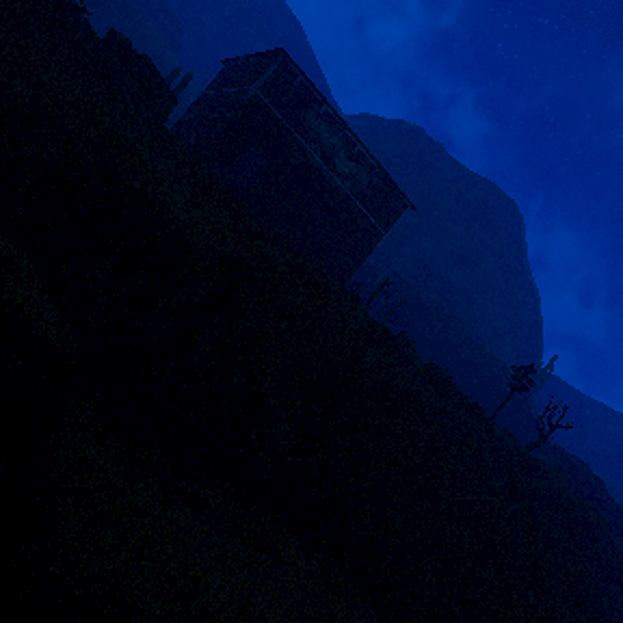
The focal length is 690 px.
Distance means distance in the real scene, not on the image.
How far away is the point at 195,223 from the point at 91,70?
848cm

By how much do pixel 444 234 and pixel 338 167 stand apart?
3650cm

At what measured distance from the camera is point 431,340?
169ft

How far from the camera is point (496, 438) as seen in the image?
24847 millimetres

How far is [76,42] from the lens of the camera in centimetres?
2260

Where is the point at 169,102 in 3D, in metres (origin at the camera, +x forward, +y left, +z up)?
(27.30, 5.13, 7.64)

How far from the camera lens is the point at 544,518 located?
22838 mm

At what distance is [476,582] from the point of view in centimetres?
1829

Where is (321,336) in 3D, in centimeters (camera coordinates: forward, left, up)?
(1834, -35, -73)

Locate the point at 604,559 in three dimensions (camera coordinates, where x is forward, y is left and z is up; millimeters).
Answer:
(25087, -11378, -9586)

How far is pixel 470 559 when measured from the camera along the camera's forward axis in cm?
1878

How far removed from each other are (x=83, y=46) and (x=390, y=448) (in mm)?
15592

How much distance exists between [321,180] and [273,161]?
266 centimetres

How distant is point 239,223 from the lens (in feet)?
65.8

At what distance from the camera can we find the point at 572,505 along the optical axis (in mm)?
25898

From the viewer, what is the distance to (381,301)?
53485 mm

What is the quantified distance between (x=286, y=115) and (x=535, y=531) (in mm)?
21693
